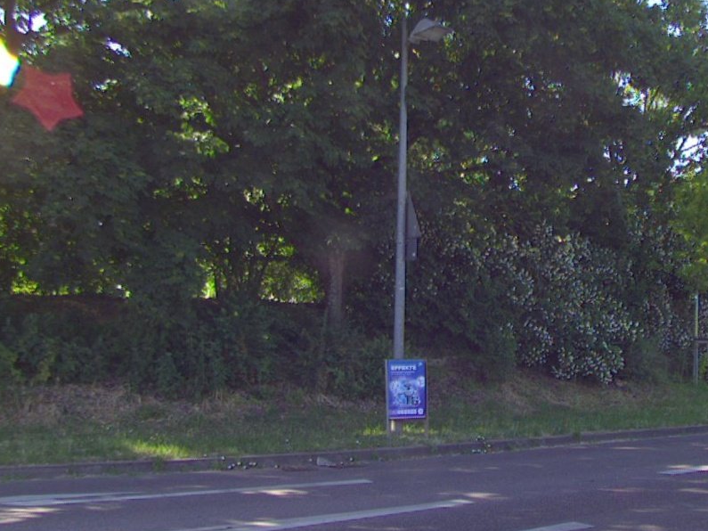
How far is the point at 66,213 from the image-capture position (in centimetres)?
1220

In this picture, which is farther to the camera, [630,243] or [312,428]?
[630,243]

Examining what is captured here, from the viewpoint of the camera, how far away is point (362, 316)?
18.8 metres

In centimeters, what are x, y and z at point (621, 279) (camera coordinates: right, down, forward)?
(683, 34, 2220)

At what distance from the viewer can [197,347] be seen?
1467cm

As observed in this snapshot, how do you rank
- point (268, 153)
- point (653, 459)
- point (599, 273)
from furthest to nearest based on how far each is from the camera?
point (599, 273)
point (268, 153)
point (653, 459)

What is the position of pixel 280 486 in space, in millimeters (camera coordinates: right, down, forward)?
(-789, 2289, 9437)

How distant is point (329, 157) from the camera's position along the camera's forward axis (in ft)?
46.6

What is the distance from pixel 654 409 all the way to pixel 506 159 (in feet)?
20.0

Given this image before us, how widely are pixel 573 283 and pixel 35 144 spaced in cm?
1290

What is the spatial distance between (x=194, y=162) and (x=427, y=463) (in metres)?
5.51

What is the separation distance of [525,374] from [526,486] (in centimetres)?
1033

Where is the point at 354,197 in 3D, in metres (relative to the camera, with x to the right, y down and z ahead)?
(0.02, -1.08, 14.91)

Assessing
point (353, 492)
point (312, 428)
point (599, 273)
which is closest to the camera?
point (353, 492)

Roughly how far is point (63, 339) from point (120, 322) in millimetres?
1857

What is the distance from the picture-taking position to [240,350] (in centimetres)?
1532

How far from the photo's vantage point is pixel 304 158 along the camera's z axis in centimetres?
1378

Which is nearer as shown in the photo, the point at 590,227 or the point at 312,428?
the point at 312,428

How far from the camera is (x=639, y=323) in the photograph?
2004cm

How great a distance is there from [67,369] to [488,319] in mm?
9376

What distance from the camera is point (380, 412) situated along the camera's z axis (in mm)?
15306

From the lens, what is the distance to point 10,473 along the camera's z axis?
10169 millimetres

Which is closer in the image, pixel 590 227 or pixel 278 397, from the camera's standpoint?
pixel 278 397
